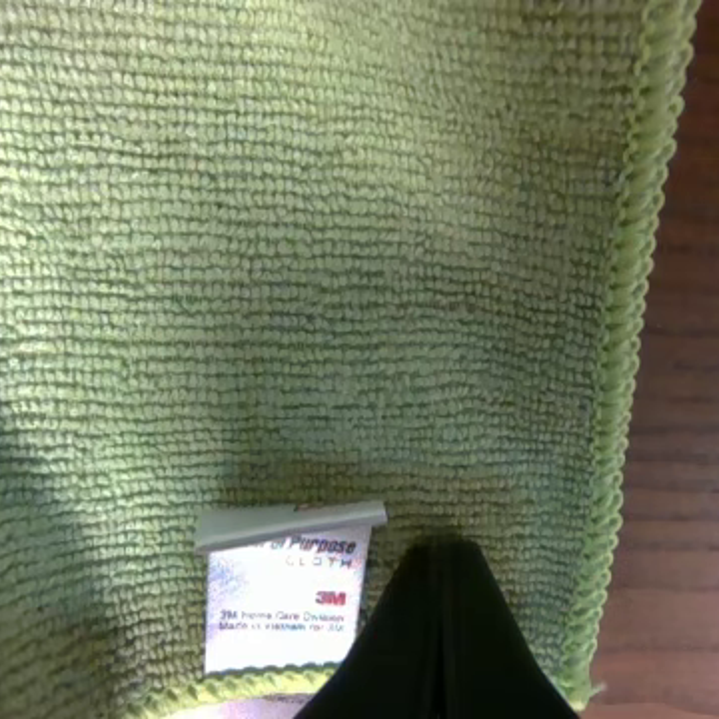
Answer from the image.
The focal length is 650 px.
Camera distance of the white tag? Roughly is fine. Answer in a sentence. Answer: The picture puts the white tag at a depth of 88mm.
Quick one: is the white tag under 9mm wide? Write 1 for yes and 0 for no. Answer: 0
